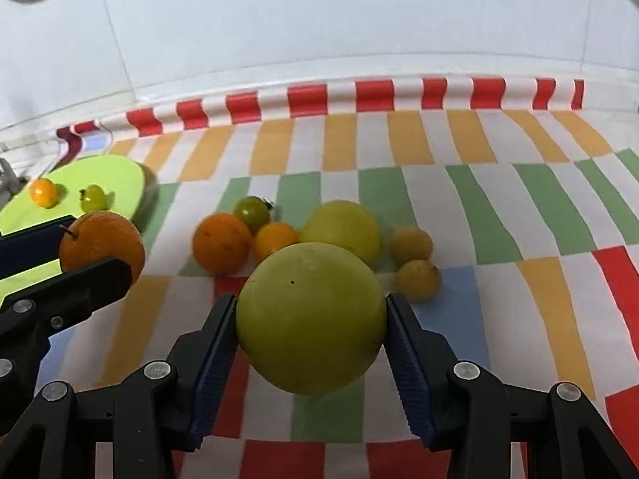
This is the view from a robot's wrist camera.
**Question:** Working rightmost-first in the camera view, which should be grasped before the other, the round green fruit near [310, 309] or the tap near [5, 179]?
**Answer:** the round green fruit

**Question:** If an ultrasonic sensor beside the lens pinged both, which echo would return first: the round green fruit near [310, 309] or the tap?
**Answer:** the round green fruit

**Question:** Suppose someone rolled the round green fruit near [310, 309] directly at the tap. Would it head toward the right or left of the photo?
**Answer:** left

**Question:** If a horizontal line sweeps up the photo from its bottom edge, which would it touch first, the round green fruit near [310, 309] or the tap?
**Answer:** the round green fruit

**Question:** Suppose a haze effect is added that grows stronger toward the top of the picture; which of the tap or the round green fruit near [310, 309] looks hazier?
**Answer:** the tap

